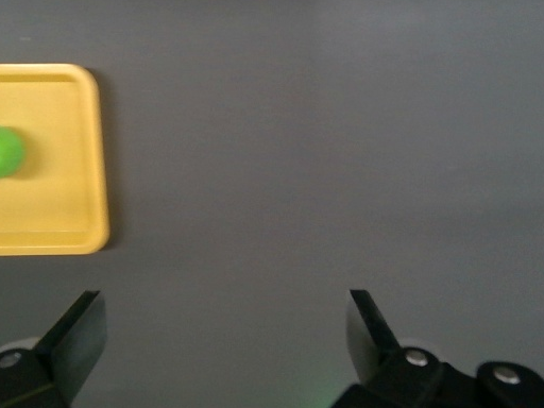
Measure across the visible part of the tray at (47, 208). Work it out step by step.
Real size ~ 26.5 cm
Edge pixels: (4, 65), (5, 254)
Size in pixels = sqrt((5 - 4)**2 + (254 - 65)**2) = 189 px
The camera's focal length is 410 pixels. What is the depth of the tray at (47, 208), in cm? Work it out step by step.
Depth = focal length * real size / size in pixels = 410 * 26.5 / 189 = 57.5 cm
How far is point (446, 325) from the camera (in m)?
0.667
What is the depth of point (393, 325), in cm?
66.2
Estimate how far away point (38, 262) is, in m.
0.613
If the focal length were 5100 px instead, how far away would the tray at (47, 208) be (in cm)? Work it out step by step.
Depth = focal length * real size / size in pixels = 5100 * 26.5 / 189 = 715.1 cm
